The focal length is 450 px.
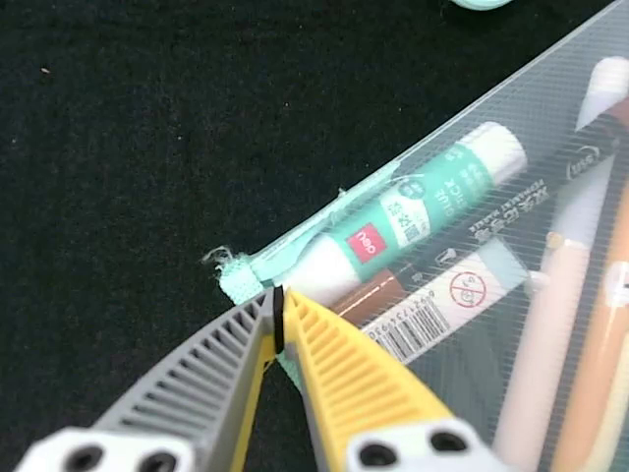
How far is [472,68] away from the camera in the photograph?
214 millimetres

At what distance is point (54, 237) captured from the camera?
193mm

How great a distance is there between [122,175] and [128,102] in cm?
3.4

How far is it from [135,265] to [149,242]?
0.038 ft

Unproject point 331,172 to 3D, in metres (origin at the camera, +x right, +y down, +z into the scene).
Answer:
(0.013, -0.027, 0.203)

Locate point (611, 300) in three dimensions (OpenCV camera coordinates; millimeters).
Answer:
(141, 32, 204)

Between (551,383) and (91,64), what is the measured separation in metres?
0.258

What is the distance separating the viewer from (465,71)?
0.700ft

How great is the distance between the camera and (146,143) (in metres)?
0.200

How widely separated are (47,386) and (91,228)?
0.067 meters

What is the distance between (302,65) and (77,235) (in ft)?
0.416

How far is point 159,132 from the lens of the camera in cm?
20.2

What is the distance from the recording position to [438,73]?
213 mm

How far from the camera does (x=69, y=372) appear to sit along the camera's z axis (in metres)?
0.185

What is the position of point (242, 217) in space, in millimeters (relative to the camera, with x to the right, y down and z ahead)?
(-27, -6, 199)

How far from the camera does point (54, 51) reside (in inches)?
8.15

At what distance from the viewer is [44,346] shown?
18.6 centimetres
